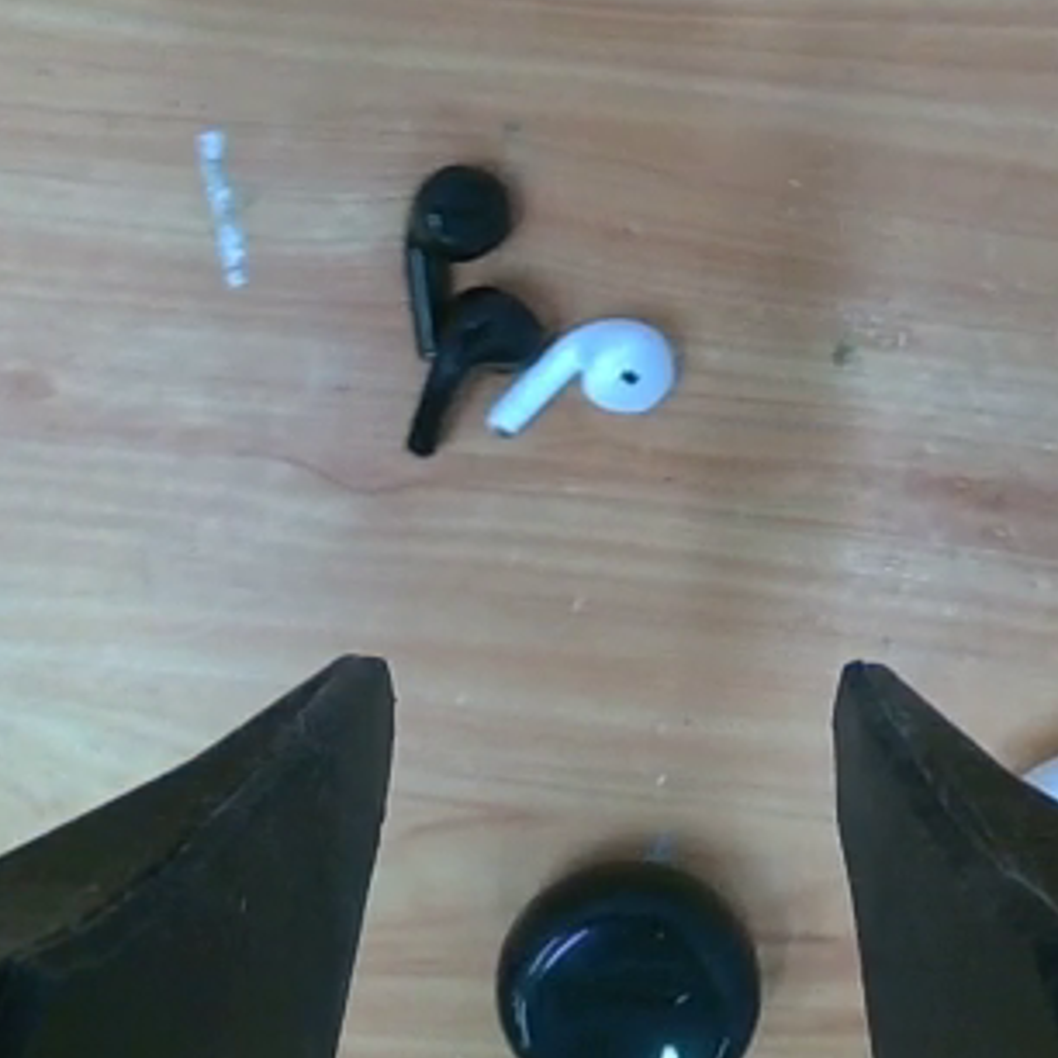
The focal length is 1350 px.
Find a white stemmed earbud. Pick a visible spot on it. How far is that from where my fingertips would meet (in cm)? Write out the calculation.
Where the fingertips would meet: at (608, 701), depth ≈ 14.9 cm
White stemmed earbud: at (620, 357), depth ≈ 22.6 cm
Forward = object depth − fingertip depth = 22.6 − 14.9 = 7.7 cm
Right of the fingertips ≈ -0.1 cm
Down from the fingertips ≈ -4.7 cm
Total distance = √(forward² + right² + down²) = √(7.7² + (-0.1)² + (-4.7)²) = 9.0 cm
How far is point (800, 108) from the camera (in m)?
0.221
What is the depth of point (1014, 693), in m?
0.246
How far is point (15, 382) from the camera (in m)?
0.236
